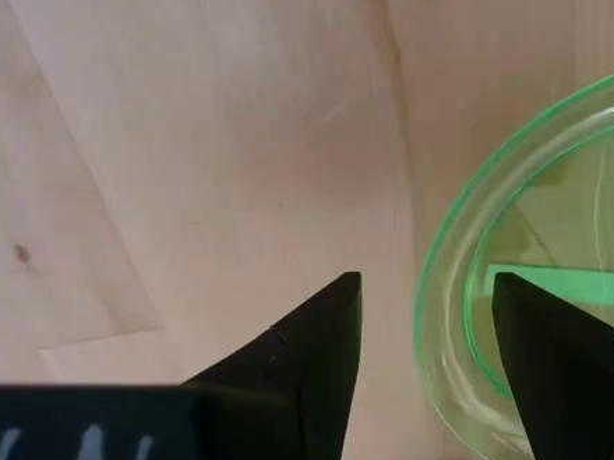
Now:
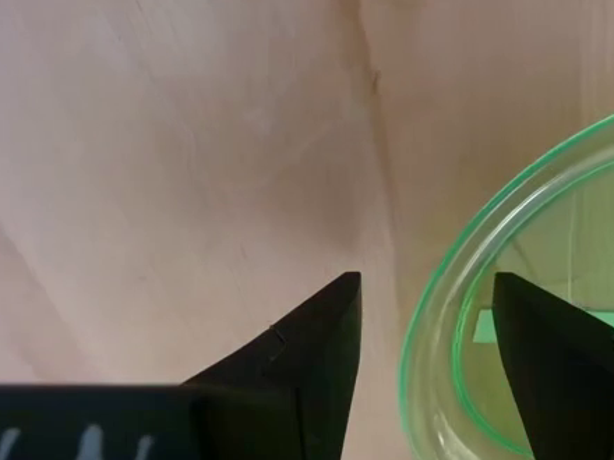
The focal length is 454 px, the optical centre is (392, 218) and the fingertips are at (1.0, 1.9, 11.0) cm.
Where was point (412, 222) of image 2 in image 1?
[425, 179]
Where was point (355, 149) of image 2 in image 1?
[379, 112]
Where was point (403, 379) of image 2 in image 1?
[417, 331]
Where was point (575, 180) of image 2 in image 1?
[567, 149]
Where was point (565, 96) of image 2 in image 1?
[560, 68]
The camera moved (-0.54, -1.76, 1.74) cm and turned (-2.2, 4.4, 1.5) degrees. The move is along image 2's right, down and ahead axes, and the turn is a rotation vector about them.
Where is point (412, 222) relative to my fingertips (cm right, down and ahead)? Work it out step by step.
Match in image 1: (425, 179)
Lens distortion: small
Corrected for the turn = (425, 179) rotated by (2.2, -4.4, -1.5) degrees = (389, 161)
Shift in y = 161 - 222 = -61 px
Pixels from centre = 161 - 218 = -57 px
Depth = (focal length · move down - pixels from centre · move ahead) / shift = (454 · (-1.76) - (-57) · 1.74) / (-61) = (-799.04 - (-99.18)) / (-61) = -699.86 / (-61) = 11.5 cm
Right of the camera = (x - centre x) · depth / focal length = (412 - 392) · 11.5 / 454 = 0.5 cm
Down from the camera = (y - centre y) · depth / focal length = (222 - 218) · 11.5 / 454 = 0.1 cm
From the fingertips = (right, down, depth) - fingertips = (0.5, 0.1, 11.5) - (1.0, 1.9, 11.0) = (-0.5, -1.8, 0.5) cm
Is that point where the fingertips would close? maybe
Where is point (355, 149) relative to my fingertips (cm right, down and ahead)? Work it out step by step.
Match in image 1: (379, 112)
Lens distortion: small
Corrected for the turn = (379, 112) rotated by (2.2, -4.4, -1.5) degrees = (341, 94)
Shift in y = 94 - 149 = -55 px
Pixels from centre = 94 - 218 = -124 px
Depth = (focal length · move down - pixels from centre · move ahead) / shift = (454 · (-1.76) - (-124) · 1.74) / (-55) = (-799.04 - (-215.76)) / (-55) = -583.28 / (-55) = 10.6 cm
Right of the camera = (x - centre x) · depth / focal length = (355 - 392) · 10.6 / 454 = -0.9 cm
Down from the camera = (y - centre y) · depth / focal length = (149 - 218) · 10.6 / 454 = -1.6 cm
From the fingertips = (right, down, depth) - fingertips = (-0.9, -1.6, 10.6) - (1.0, 1.9, 11.0) = (-1.9, -3.5, -0.4) cm
Is that point where the fingertips would close? no
